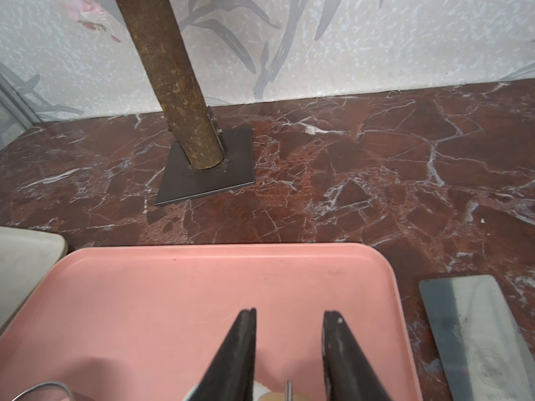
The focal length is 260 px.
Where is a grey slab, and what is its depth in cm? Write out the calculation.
Location: (476, 339)
Opposite edges: (439, 355), (520, 330)
Size in the image = sqrt((520 - 439)^2 + (355 - 330)^2) = 85 px
Physical size: about 6.5 cm
Distance from the camera = focal length * physical size / size in the image = 260 * 6.5 / 85 = 19.9 cm
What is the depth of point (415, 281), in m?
0.244
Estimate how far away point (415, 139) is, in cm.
37.9
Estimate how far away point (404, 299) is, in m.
0.235
